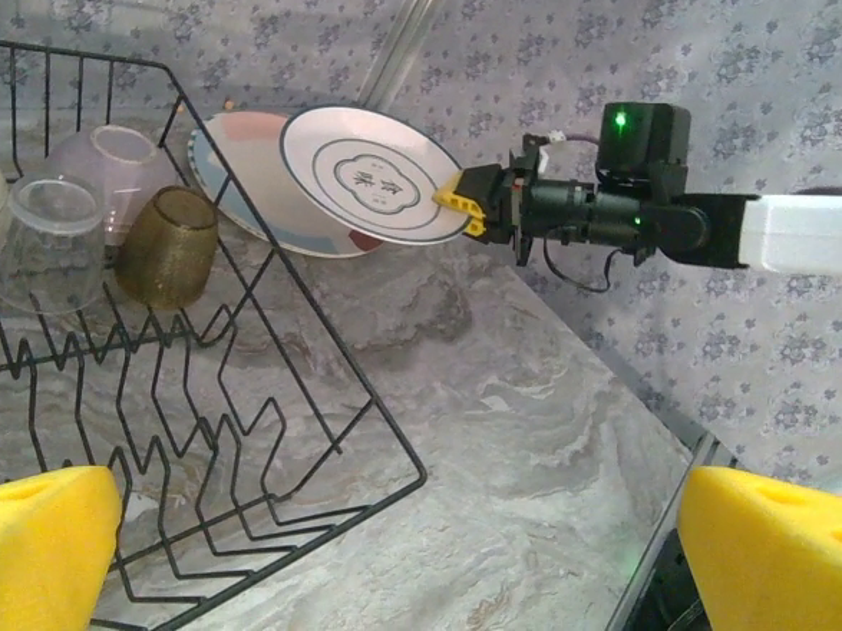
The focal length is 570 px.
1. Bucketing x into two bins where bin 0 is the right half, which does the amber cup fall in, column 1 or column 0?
column 1
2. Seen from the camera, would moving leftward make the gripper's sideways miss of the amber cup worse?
no
